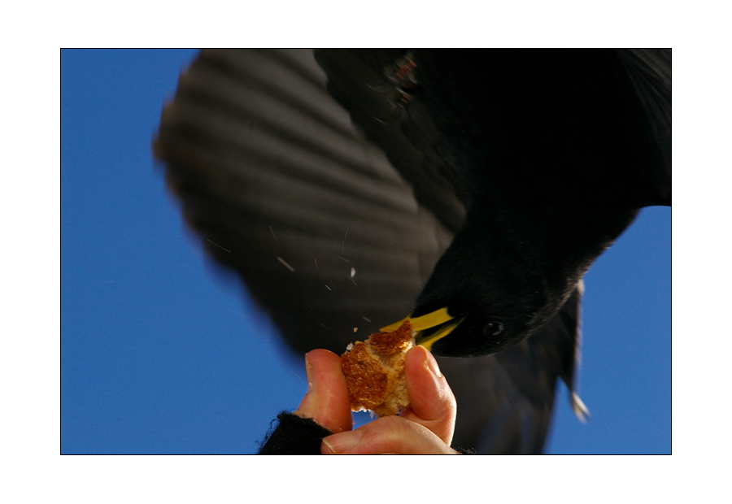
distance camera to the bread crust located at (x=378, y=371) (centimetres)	20
